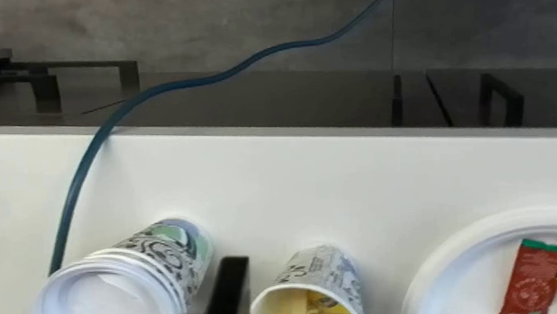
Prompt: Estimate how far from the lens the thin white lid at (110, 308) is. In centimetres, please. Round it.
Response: 40 cm

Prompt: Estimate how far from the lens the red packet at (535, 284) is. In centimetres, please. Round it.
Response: 46 cm

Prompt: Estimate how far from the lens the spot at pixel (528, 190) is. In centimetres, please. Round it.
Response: 46 cm

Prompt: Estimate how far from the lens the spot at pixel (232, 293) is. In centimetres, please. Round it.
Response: 13 cm

